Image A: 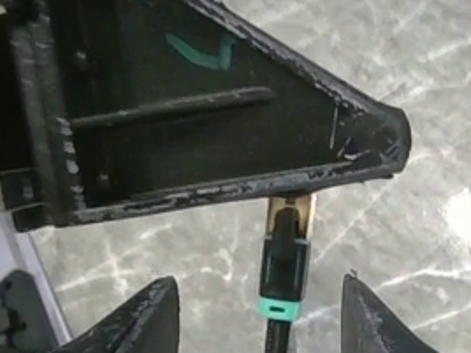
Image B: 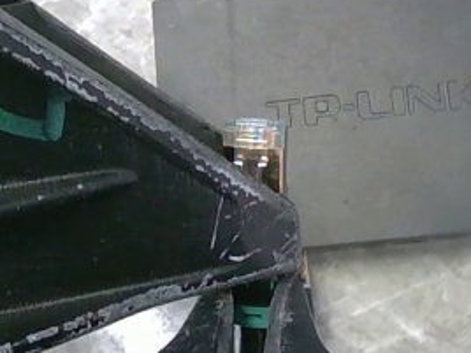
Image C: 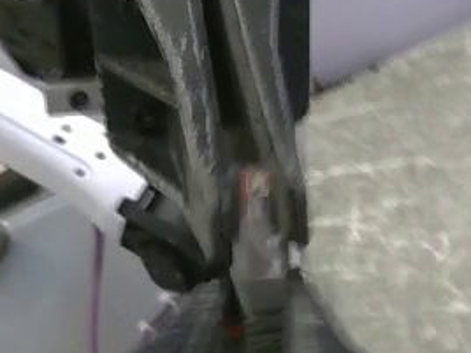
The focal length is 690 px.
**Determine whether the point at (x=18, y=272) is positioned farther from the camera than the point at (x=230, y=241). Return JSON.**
{"result": true}

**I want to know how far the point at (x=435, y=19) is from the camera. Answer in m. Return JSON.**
{"result_m": 0.707}

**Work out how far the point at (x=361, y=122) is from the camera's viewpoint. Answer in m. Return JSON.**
{"result_m": 0.655}

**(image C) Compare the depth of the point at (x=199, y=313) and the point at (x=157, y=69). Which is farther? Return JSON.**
{"result": "point at (x=157, y=69)"}

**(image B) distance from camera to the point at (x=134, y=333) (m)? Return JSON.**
{"result_m": 0.273}

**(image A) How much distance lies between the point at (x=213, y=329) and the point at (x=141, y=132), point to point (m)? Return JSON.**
{"result_m": 0.281}

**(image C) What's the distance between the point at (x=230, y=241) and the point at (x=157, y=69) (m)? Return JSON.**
{"result_m": 0.068}

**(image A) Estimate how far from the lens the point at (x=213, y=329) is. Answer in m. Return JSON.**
{"result_m": 0.436}

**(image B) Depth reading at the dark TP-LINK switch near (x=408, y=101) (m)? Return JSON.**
{"result_m": 0.243}

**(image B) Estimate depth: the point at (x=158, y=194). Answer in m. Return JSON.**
{"result_m": 0.117}

